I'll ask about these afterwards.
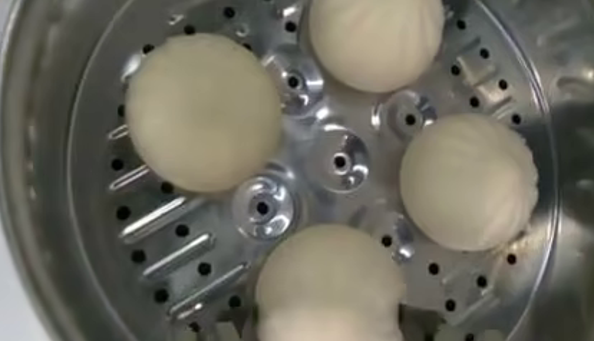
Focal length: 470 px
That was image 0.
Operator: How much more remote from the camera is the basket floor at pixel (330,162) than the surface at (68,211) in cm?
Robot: 5 cm
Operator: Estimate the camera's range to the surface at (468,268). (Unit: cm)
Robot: 26 cm
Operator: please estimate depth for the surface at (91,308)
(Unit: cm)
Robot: 19 cm
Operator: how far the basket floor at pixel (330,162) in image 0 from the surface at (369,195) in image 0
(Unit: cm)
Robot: 3 cm
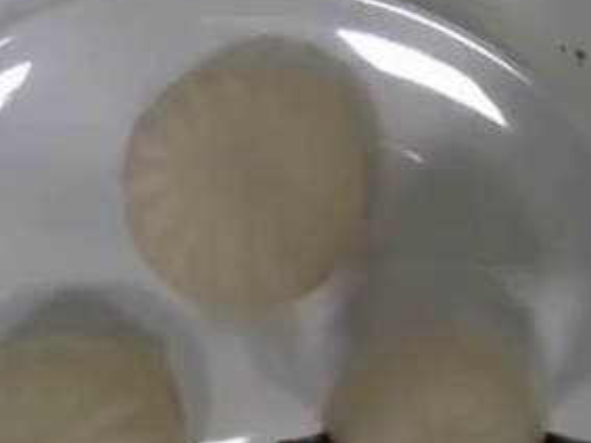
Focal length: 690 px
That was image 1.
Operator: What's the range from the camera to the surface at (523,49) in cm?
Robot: 25 cm
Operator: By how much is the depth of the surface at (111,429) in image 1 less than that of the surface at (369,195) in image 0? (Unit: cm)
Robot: 4 cm
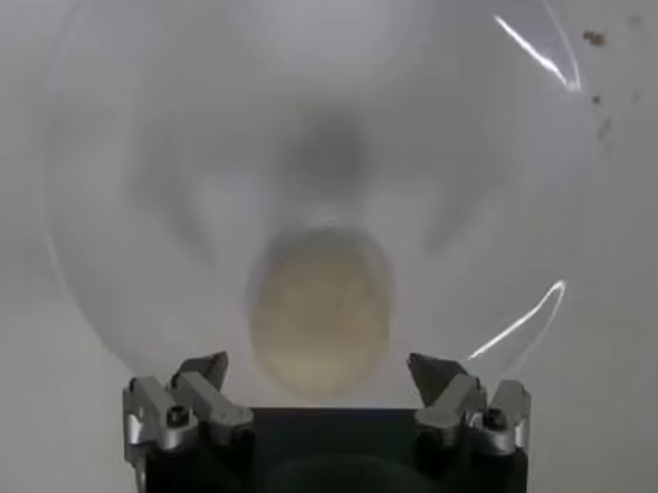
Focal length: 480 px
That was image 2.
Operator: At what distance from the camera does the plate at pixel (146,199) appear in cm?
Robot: 26 cm
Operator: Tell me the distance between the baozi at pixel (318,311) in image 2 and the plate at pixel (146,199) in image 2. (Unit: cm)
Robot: 12 cm
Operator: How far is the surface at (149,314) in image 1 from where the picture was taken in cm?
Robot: 24 cm
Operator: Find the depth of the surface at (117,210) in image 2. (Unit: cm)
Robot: 26 cm
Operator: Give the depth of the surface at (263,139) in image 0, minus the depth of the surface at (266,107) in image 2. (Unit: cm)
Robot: -5 cm
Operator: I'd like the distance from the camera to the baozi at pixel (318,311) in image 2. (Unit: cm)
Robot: 28 cm
